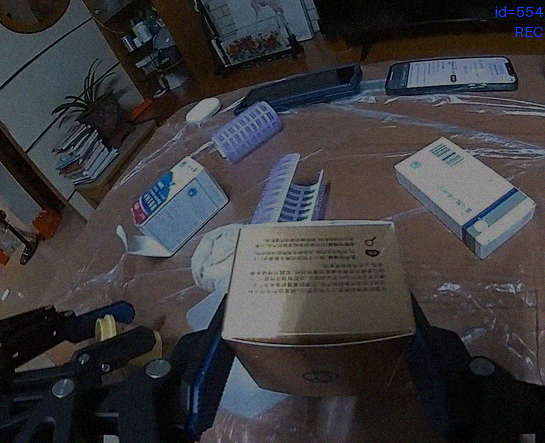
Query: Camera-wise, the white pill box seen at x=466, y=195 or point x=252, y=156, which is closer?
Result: Closer: the white pill box seen at x=466, y=195
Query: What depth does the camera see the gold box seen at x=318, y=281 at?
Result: Close to 10.3 centimetres.
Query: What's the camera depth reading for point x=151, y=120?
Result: About 172.2 centimetres.
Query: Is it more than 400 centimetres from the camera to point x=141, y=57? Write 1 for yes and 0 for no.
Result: 0
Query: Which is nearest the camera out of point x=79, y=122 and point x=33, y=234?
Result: The closer one is point x=79, y=122.
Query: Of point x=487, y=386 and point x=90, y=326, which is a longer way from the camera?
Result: point x=90, y=326
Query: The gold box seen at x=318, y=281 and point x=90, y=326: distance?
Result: That's roughly 18.1 centimetres.
